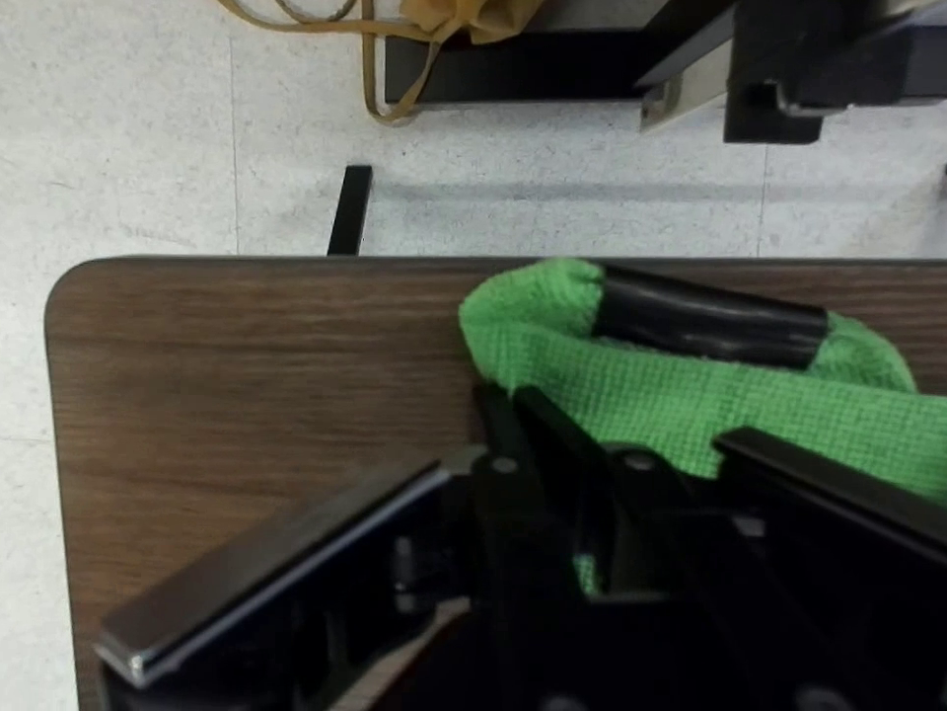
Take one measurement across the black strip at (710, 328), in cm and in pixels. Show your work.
True size ≈ 1.5 cm
Endpoints: (705, 357), (718, 289)
Size in the image = √((718 - 705)² + (357 - 289)²) = 69 px
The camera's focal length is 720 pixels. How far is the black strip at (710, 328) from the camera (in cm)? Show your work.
Depth = focal length × true size / size in the image = 720 × 1.5 / 69 = 15.7 cm
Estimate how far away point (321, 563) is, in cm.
10.0
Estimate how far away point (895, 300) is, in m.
0.156
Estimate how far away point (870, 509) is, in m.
0.106
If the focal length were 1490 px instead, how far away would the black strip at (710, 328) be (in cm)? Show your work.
Depth = focal length × true size / size in the image = 1490 × 1.5 / 69 = 32.4 cm
